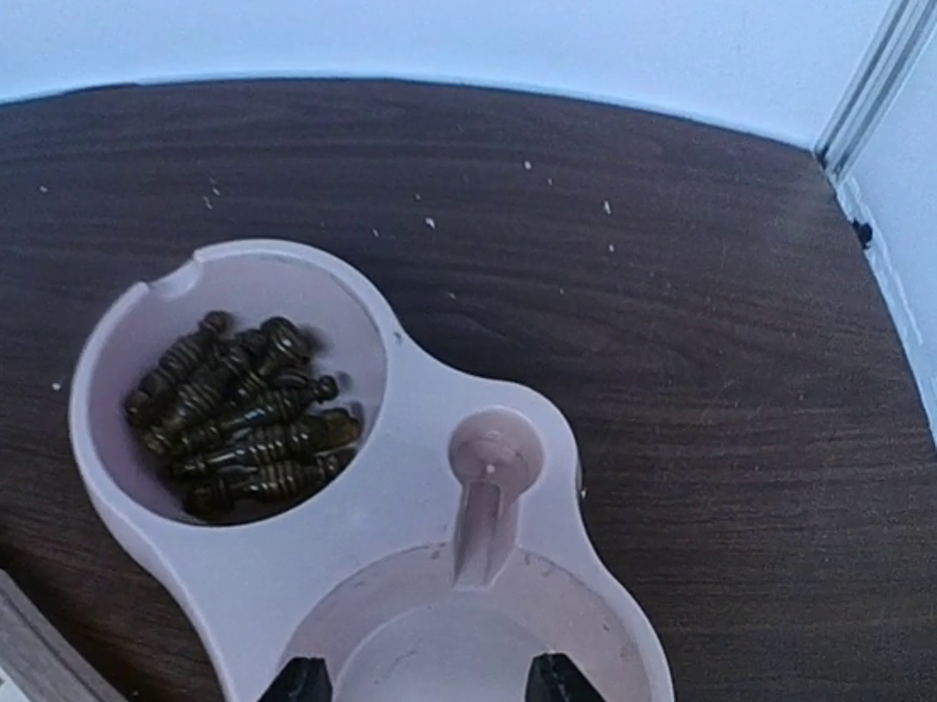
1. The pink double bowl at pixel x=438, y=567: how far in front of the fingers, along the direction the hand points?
8.6cm
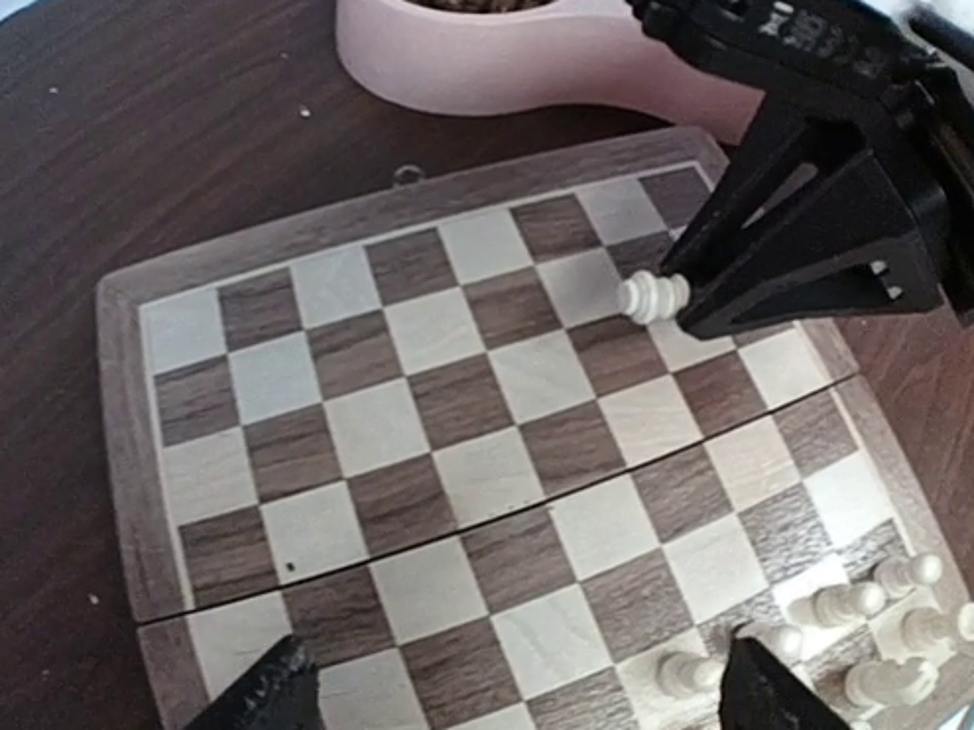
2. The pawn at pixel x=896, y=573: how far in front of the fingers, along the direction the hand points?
8.4cm
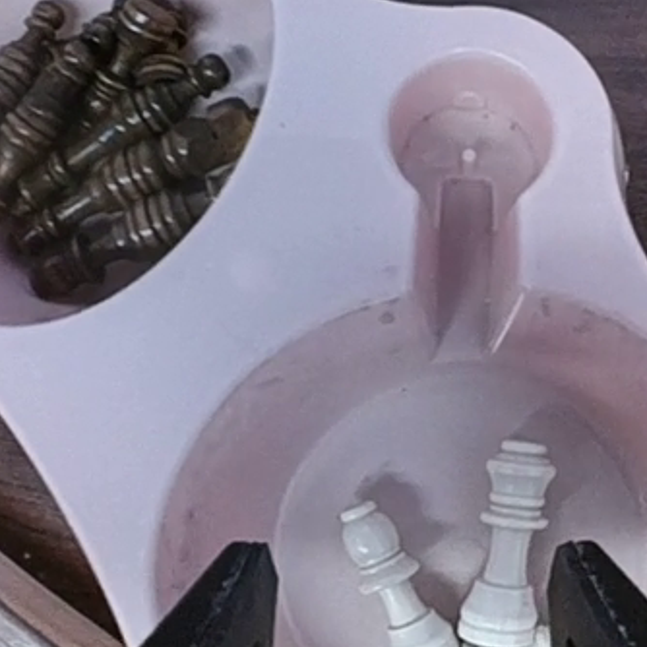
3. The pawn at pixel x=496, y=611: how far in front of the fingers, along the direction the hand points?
2.1cm
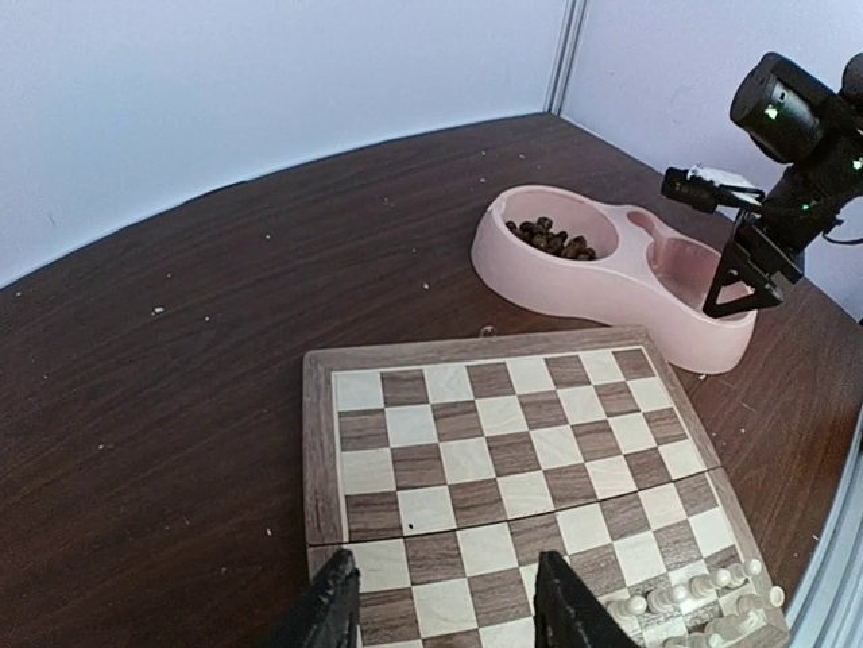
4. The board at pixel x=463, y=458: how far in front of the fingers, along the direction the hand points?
15.8cm
